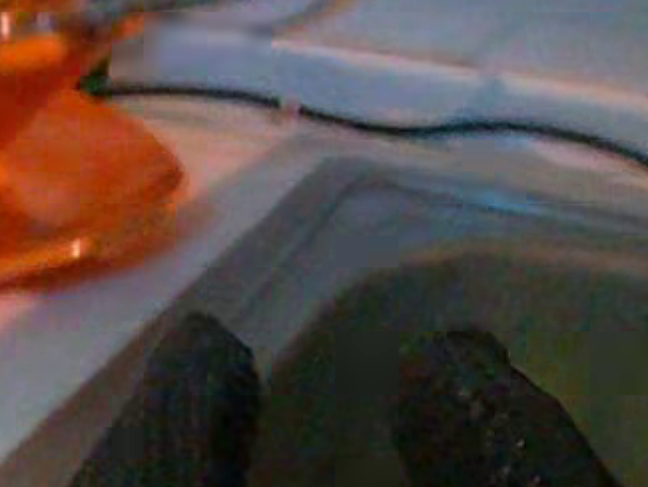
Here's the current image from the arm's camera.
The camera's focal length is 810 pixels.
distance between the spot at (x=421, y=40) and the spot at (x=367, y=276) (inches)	6.6
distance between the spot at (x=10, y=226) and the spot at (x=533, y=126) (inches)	9.7
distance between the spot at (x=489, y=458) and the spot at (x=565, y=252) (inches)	9.5
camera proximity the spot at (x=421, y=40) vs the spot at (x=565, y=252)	spot at (x=565, y=252)
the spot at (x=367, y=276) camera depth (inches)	10.6
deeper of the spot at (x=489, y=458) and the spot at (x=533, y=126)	spot at (x=533, y=126)
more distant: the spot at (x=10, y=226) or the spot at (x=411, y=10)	spot at (x=411, y=10)
